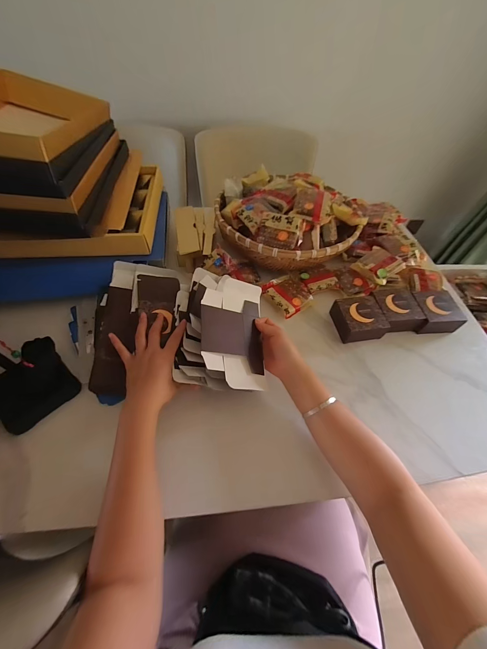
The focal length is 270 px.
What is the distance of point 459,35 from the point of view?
136.1 centimetres

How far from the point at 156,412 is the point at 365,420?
360 millimetres

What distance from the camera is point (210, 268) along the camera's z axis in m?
0.611

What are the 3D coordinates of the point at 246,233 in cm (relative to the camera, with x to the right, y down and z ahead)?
(0.6, -20.6, 62.2)

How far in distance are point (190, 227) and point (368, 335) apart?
0.466m

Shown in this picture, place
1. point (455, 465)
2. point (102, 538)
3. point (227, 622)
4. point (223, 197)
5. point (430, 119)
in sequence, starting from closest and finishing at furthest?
point (102, 538), point (227, 622), point (455, 465), point (223, 197), point (430, 119)

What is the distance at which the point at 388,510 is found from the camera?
1.051ft

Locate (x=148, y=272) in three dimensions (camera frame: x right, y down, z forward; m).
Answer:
(-0.205, -0.108, 0.570)

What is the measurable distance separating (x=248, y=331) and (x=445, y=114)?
1.867 metres

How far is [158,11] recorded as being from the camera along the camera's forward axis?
3.738 ft

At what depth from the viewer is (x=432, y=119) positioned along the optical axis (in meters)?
1.574

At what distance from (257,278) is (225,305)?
173 mm

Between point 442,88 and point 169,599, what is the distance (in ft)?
7.635

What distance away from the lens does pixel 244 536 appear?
0.484 metres

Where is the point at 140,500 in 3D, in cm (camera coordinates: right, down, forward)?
(-13.5, 23.1, 33.6)

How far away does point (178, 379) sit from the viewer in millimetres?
431

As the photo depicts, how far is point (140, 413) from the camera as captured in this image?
374 mm

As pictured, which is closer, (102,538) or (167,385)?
(102,538)

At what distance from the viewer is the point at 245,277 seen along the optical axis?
62.0 cm

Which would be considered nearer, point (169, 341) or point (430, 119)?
point (169, 341)

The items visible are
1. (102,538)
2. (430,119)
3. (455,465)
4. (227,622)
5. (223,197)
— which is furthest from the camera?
(430,119)

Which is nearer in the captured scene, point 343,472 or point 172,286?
point 343,472

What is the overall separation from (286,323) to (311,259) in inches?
5.99
